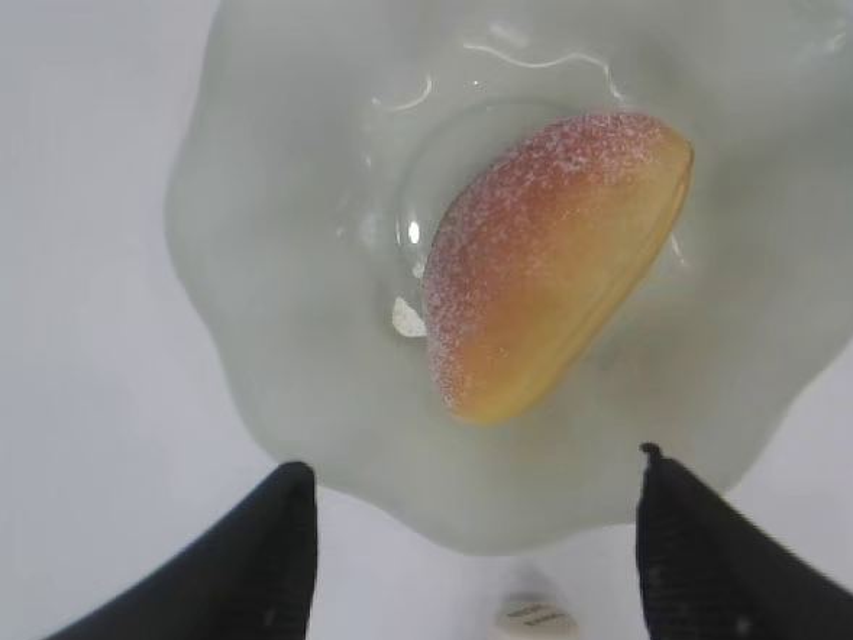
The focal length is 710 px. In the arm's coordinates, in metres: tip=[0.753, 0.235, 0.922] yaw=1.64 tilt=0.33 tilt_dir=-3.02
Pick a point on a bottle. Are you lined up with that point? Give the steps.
Bottle: at (536, 636)
Spot straight below the gripper: (480, 407)
Error right in the image ≈ 0.020 m
Error up in the image ≈ -0.080 m
Image right, in the arm's axes = (cos(yaw), sin(yaw)) = (cos(1.64), sin(1.64)) = (-0.069, 0.998)
Image up, in the arm's axes = (-sin(yaw), cos(yaw)) = (-0.998, -0.069)
Move = error right * image right + error up * image up = 0.020 * (-0.069, 0.998) + (-0.080) * (-0.998, -0.069) = (0.078, 0.025) m
New position = tip + move = (0.753, 0.235) + (0.078, 0.025) = (0.831, 0.260) m
Distance to move = sqrt(0.078^2 + 0.025^2) = 0.082 m
Lined up (within 0.02 m)? 0.082 >= 0.02, so no
